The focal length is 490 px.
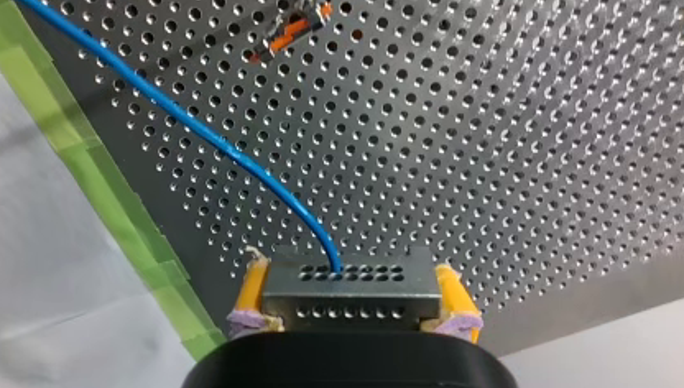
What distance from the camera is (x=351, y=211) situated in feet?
1.424

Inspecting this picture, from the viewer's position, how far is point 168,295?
18.74 inches

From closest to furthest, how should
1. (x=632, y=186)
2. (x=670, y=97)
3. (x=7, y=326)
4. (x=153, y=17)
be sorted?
(x=153, y=17), (x=670, y=97), (x=632, y=186), (x=7, y=326)

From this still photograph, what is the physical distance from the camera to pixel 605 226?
45.0 centimetres

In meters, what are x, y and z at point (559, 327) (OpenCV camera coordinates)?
(0.222, 0.136, 0.501)

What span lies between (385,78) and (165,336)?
33.8cm

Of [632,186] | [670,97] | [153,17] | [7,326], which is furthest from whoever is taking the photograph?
[7,326]

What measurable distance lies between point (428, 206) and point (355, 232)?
2.70 inches

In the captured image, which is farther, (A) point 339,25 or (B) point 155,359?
(B) point 155,359

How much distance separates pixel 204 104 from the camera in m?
0.389

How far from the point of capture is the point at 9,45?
36.8 cm

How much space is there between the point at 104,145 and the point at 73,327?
8.58 inches

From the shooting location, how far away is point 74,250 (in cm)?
45.8

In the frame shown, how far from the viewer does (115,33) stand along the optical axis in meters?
0.365

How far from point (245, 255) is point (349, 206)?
0.109 meters

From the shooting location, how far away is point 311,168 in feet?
1.364

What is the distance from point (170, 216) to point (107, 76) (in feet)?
0.409

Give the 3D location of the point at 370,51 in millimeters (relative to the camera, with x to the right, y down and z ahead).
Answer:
(21, -106, 372)

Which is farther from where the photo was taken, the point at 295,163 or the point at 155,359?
the point at 155,359

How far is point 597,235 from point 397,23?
0.882 ft

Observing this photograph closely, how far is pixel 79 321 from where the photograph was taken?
0.499 metres

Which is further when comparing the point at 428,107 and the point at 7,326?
the point at 7,326

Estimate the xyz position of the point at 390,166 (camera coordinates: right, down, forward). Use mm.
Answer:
(41, -23, 415)
